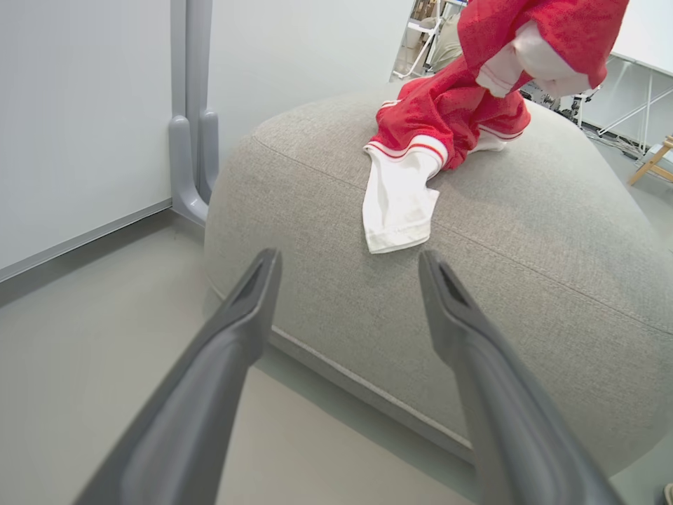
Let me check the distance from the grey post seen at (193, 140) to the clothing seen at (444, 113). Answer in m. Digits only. 0.507
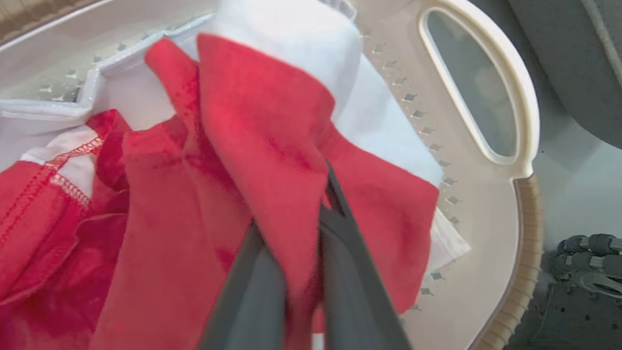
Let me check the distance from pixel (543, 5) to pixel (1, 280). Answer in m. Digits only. 0.466
